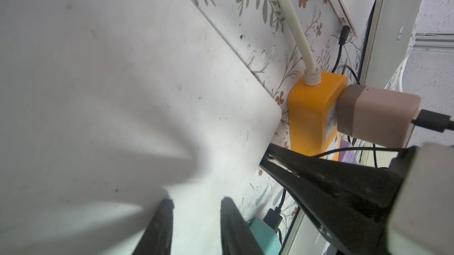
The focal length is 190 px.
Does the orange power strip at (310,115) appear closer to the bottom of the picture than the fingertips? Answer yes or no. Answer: No
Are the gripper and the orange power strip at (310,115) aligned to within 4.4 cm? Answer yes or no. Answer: No
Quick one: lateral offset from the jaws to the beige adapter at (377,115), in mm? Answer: 136 mm to the right
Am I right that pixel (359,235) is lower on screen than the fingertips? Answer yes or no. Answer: Yes
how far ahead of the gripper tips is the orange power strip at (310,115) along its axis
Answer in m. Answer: 0.073 m
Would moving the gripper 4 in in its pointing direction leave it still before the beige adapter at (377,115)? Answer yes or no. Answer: No
